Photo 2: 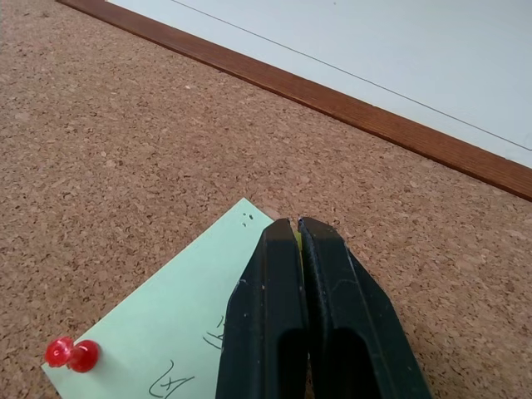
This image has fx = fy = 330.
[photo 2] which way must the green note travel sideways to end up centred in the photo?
right

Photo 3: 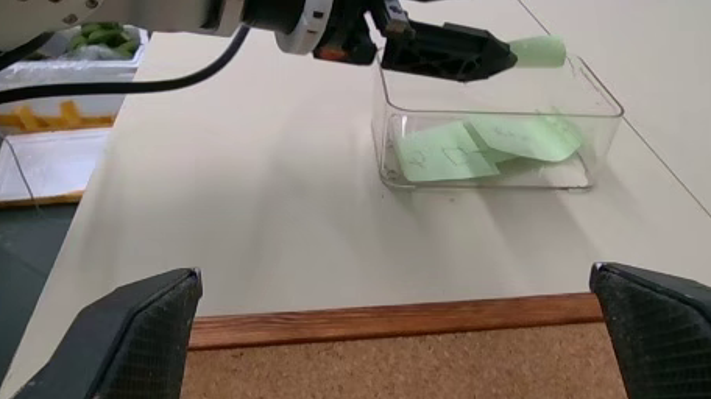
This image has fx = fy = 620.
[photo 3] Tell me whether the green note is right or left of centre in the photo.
right

